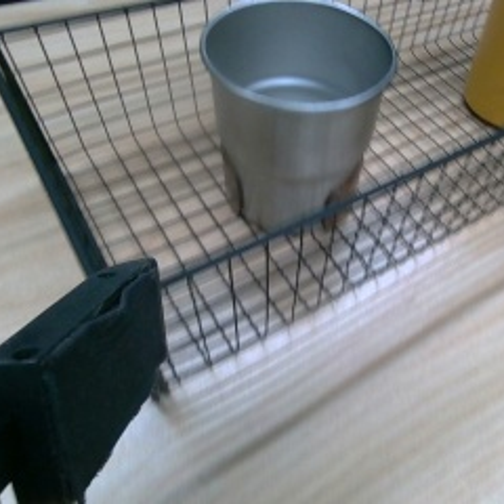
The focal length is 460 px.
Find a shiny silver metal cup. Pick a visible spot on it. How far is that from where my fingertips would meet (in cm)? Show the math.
Where the fingertips would meet: at (358, 282), depth ~ 11.4 cm
Shiny silver metal cup: at (299, 57), depth ~ 22.2 cm
Forward = object depth - fingertip depth = 22.2 - 11.4 = 10.8 cm
Right of the fingertips ~ -1.9 cm
Down from the fingertips ~ -10.2 cm
Total distance = sqrt(forward**2 + right**2 + down**2) = sqrt(10.8**2 + (-1.9)**2 + (-10.2)**2) = 15.0 cm
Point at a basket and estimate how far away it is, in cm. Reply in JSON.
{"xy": [97, 72], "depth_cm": 29.1}
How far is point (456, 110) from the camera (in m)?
0.305
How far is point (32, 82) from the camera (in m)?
0.280
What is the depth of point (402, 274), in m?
0.227
